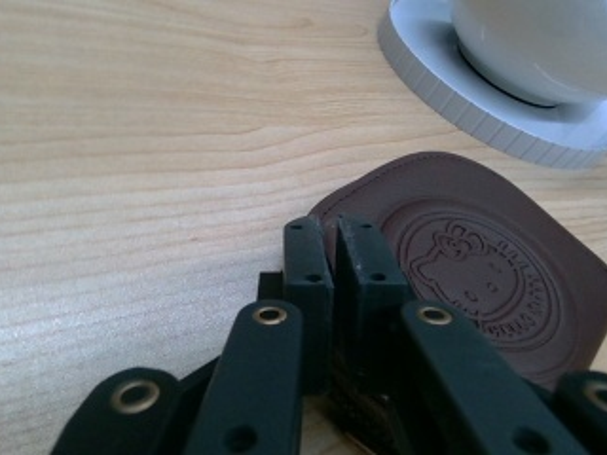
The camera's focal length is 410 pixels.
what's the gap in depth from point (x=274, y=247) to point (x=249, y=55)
0.064 metres
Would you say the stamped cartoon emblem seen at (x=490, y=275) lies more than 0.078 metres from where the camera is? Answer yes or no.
yes
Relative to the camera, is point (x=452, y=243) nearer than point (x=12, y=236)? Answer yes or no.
no
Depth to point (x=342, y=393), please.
0.091 metres
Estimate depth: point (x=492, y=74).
0.237 metres
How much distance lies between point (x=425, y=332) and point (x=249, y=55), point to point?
0.175 metres
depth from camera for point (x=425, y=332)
0.067 metres
